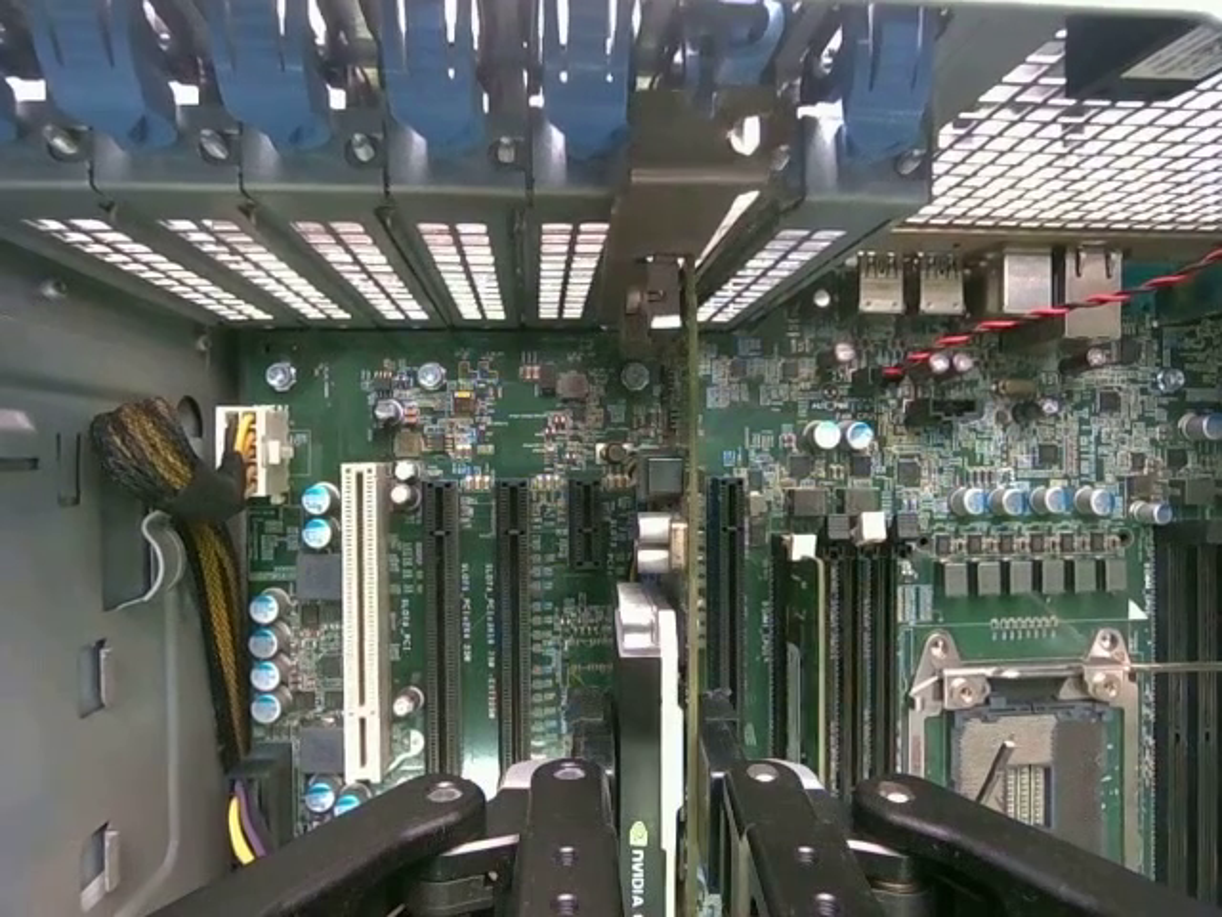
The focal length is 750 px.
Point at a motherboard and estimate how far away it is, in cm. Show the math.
Position in the image: (930, 545)
Opposite edges: (246, 540), (1160, 582)
Size in the image = √((1160 − 246)² + (582 − 540)²) = 915 px
Physical size ≈ 28.1 cm
Depth = focal length × physical size / size in the image = 750 × 28.1 / 915 = 23.0 cm
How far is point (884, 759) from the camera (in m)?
0.23
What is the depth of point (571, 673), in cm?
22.1
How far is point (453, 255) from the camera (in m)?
0.14
